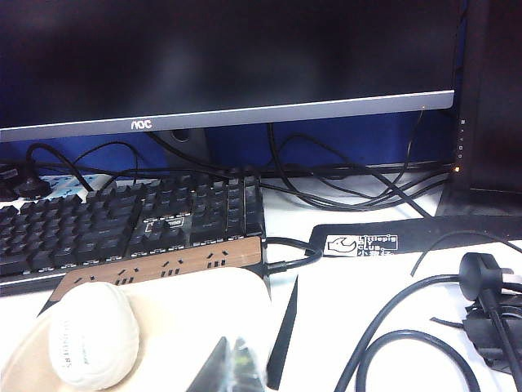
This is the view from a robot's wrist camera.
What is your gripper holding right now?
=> It doesn't seem to be holding anything.
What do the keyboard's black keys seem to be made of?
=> They seem to be made of plastic.
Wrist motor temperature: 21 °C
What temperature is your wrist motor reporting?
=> 21 °C
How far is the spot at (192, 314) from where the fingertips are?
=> About 9 in
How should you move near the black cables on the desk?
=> Slowly, without snagging or pulling them.
